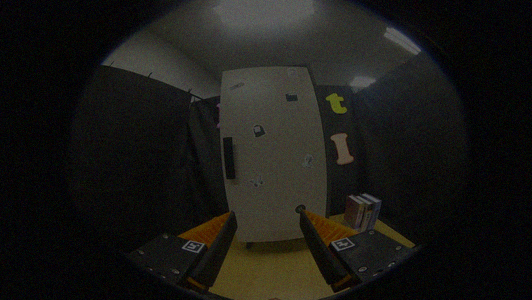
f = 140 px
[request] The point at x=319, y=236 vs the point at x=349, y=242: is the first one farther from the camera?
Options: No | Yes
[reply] Yes
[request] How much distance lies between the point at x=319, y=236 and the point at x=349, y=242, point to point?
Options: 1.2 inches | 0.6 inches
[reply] 1.2 inches
